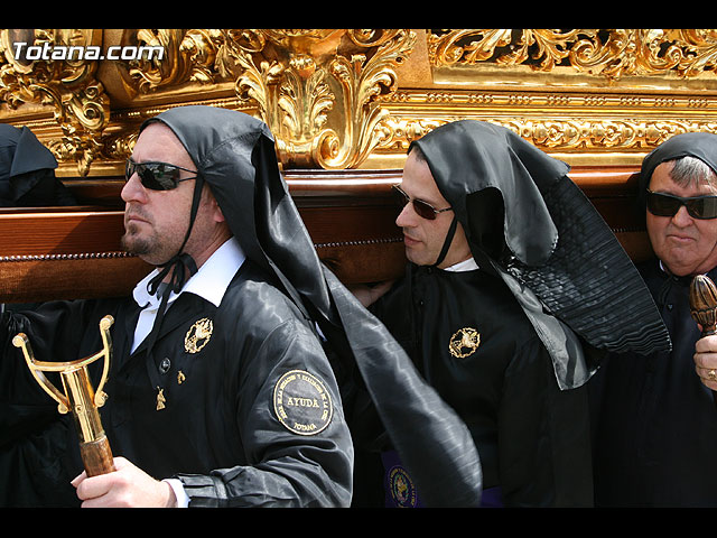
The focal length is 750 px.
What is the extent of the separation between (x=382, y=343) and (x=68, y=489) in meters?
1.14

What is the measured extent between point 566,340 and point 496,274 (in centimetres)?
28

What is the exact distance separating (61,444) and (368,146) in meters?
1.41

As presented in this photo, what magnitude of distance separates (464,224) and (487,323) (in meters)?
0.31

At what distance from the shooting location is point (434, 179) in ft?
7.45

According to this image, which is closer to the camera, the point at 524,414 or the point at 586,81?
the point at 524,414

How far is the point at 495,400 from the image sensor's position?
2.30 metres

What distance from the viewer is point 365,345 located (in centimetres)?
203

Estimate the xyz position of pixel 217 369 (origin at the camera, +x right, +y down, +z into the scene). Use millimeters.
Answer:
(-359, 256, 1915)

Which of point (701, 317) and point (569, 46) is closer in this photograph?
point (701, 317)

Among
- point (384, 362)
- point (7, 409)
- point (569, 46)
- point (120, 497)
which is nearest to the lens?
point (120, 497)

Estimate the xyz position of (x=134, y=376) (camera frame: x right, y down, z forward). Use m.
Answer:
(-0.61, 0.29, 2.05)

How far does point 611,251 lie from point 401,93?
945 millimetres

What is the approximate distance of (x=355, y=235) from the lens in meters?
2.47

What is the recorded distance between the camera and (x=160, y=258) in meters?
2.07

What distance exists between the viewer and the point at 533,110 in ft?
9.96

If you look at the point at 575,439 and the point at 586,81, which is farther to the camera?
the point at 586,81

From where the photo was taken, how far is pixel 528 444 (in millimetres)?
2256

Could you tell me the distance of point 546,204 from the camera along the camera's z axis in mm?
2441

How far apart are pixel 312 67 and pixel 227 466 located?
3.98 ft

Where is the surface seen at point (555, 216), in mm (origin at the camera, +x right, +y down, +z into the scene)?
(645, -171, 2461)

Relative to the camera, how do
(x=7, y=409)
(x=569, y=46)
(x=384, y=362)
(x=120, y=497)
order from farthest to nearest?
(x=569, y=46) → (x=7, y=409) → (x=384, y=362) → (x=120, y=497)

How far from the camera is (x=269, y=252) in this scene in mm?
2061
